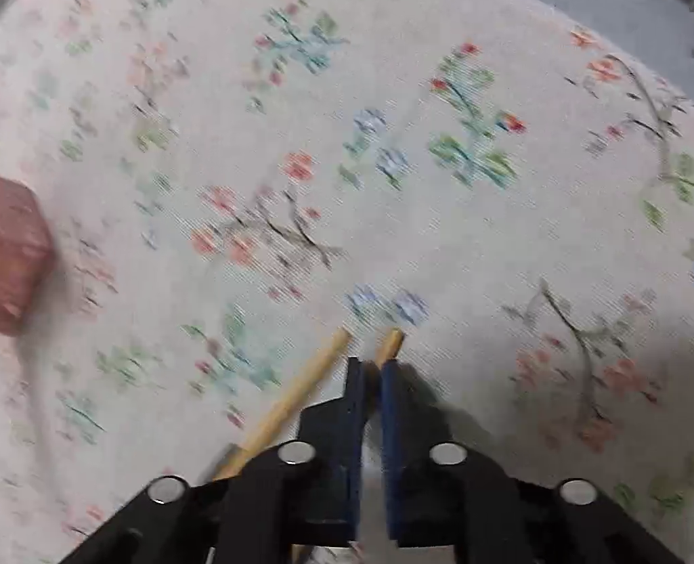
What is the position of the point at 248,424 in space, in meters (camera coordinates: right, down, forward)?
(-0.034, 0.049, 0.136)

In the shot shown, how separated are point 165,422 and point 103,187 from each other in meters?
0.11

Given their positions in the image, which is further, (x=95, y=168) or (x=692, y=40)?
(x=692, y=40)

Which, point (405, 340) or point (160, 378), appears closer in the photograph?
point (405, 340)

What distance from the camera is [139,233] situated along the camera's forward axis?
0.16 metres

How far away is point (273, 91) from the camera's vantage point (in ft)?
0.48

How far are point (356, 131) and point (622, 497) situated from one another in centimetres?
14.8

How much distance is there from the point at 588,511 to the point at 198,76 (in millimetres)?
199

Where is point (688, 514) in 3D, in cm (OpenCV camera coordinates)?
(11.0, 7.9, 8.6)

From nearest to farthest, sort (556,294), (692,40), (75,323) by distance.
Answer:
(556,294) < (75,323) < (692,40)

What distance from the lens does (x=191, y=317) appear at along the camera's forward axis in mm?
147

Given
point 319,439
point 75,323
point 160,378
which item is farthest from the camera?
point 75,323

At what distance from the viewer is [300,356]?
0.434ft

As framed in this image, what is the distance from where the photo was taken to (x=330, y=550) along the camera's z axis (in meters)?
0.12

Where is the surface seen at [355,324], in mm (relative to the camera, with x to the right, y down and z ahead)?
(2, 13, 128)

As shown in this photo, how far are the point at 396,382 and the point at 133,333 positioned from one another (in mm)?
113

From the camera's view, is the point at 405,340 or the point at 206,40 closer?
the point at 405,340

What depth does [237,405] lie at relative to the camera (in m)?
0.14

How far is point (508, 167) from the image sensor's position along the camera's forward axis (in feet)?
0.38

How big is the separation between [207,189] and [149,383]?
80mm

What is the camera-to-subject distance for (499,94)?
11.9 cm

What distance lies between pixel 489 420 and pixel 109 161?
0.20 metres

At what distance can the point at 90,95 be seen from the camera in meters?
0.19
